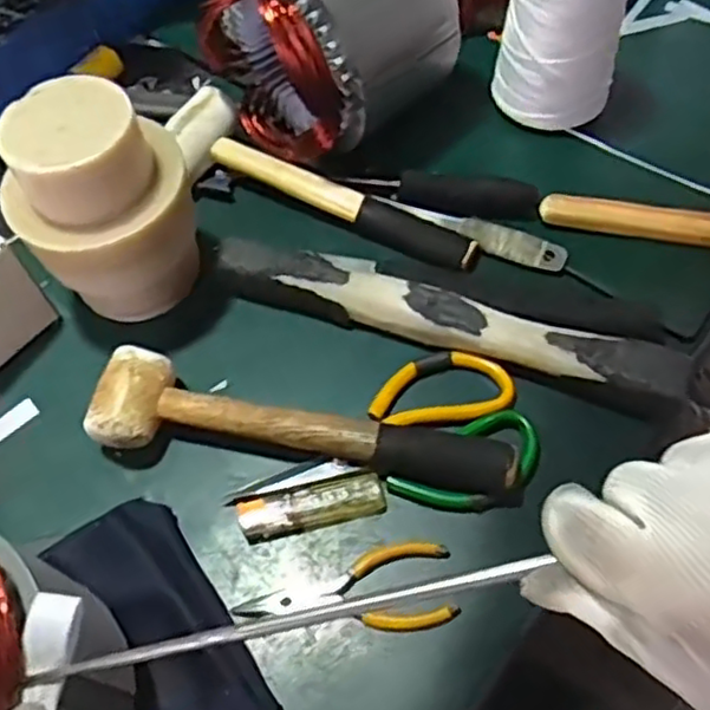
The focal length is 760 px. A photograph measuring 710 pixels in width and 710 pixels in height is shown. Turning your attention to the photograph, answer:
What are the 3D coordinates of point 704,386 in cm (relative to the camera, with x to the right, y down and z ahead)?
(49.9, 4.5, 108.1)

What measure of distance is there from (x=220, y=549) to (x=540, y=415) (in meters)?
0.225

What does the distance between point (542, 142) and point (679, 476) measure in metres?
0.446

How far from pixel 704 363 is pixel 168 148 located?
86.9cm

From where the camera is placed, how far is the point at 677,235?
53.7cm

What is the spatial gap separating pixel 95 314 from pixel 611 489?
40.7 cm

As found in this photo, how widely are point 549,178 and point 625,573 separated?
484mm

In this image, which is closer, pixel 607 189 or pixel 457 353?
pixel 457 353

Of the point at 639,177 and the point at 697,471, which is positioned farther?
the point at 639,177

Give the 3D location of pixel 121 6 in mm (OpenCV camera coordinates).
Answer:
(-213, -317, 681)

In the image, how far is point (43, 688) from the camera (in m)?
0.284

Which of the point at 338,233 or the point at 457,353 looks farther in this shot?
the point at 338,233

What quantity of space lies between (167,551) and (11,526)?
10.3 cm

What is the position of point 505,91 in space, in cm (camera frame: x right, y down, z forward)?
(12.1, -21.2, 60.2)

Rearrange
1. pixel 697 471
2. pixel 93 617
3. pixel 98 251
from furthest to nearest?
pixel 98 251, pixel 93 617, pixel 697 471

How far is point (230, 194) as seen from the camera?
59.3cm

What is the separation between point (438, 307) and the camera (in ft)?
1.614

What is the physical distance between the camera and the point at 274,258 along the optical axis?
20.64 inches

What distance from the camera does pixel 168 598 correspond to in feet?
1.372

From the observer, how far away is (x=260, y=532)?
1.484ft

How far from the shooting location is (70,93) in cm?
44.4

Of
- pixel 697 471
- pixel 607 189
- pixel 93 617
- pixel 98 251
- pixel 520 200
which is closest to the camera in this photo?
pixel 697 471

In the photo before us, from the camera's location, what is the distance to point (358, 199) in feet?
1.825
